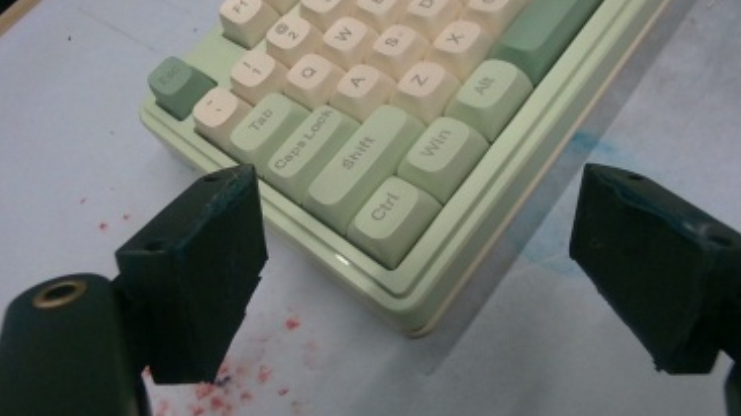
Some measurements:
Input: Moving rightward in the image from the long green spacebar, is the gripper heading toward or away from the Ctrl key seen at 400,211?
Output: Away from.
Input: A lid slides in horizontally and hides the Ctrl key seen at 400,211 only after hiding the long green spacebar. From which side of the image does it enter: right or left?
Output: Right.
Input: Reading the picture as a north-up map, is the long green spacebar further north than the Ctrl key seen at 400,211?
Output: Yes.
